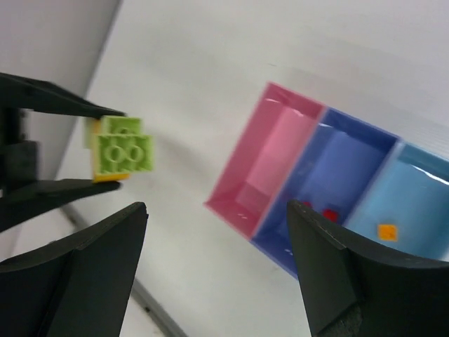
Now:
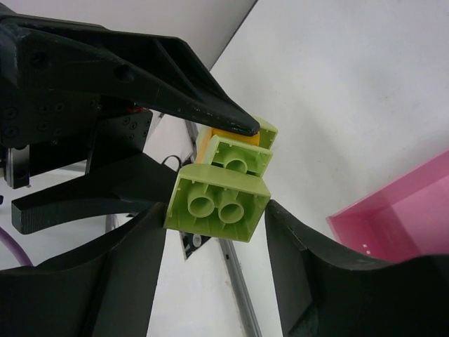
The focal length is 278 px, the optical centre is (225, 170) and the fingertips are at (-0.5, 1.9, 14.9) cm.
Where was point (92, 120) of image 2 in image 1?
out of view
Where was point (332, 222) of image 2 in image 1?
[210, 206]
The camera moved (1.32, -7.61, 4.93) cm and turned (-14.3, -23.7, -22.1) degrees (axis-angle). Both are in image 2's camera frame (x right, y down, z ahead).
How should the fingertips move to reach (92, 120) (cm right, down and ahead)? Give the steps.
In image 1: out of view, so can't triangulate
Depth by eye ≈ 16.8 cm
Right of the camera = (x − centre x) × depth / focal length = (92 − 225) × 16.8 / 278 = -8.0 cm
Down from the camera = (y − centre y) × depth / focal length = (120 − 170) × 16.8 / 278 = -3.0 cm
From the fingertips = (right, down, depth) − fingertips = (-8.0, -3.0, 16.8) − (-0.5, 1.9, 14.9) = (-7.5, -4.9, 1.9) cm
Would closing now pinch that exact spot? no
